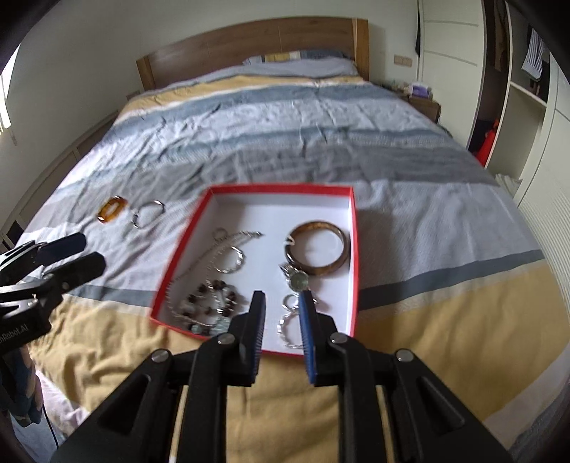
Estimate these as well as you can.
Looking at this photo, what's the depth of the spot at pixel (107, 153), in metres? roughly 0.679 m
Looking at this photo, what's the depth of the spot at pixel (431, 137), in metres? roughly 0.447 m
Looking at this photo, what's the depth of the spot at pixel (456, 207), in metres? roughly 0.275 m
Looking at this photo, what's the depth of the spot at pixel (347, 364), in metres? roughly 0.061 m
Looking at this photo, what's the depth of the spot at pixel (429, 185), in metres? roughly 0.318 m
